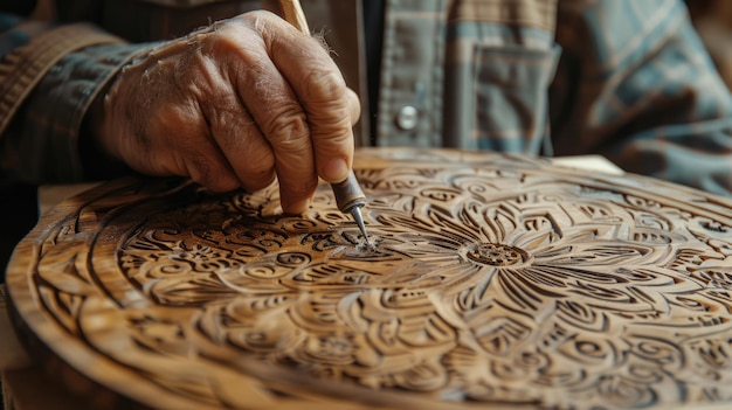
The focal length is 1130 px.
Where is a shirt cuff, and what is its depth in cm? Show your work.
Pixel: (68, 110)
Edges: (32, 180), (103, 44)
Span in the image = √((103 − 32)² + (180 − 44)²) = 153 px
Actual span ≈ 8.5 cm
Depth = focal length × actual span / span in the image = 1130 × 8.5 / 153 = 62.8 cm
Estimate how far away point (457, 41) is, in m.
0.776
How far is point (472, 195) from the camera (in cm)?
56.9
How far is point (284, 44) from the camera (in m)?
0.516
